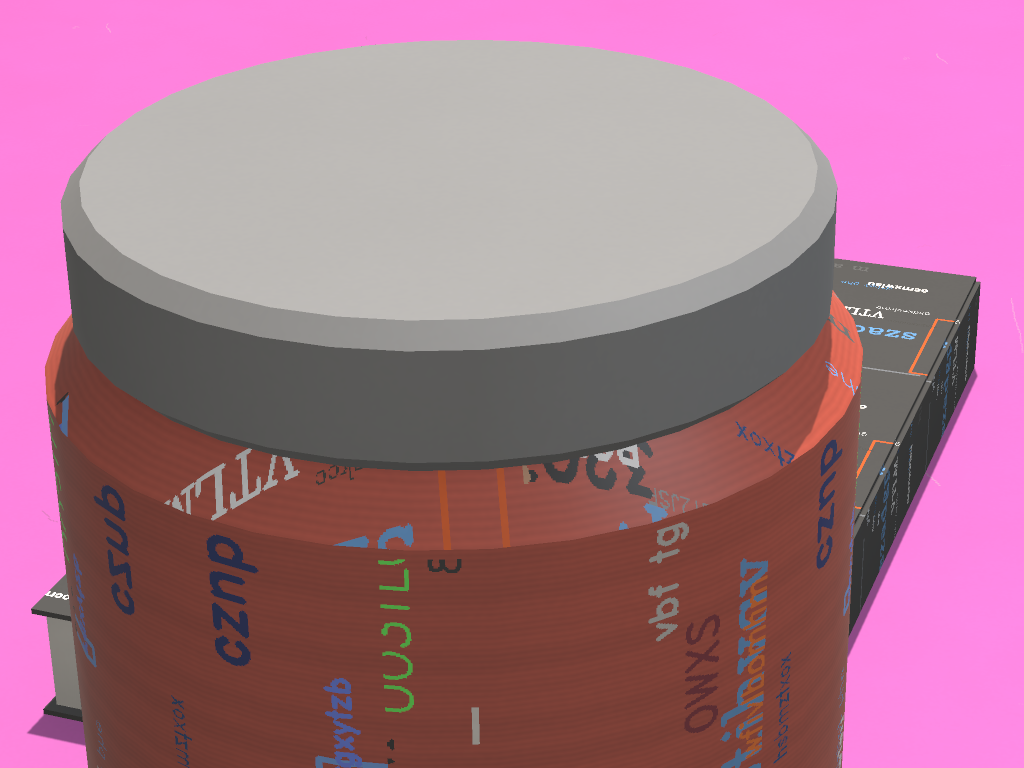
* **the point at (500, 389) vs the point at (943, 17) closest:** the point at (500, 389)
* **the point at (529, 61) vs the jar at pixel (457, 419) closest:** the jar at pixel (457, 419)
* **the point at (47, 532) vs the point at (357, 690) closest:** the point at (357, 690)
* **the point at (483, 33) vs the point at (465, 141) closest:** the point at (465, 141)
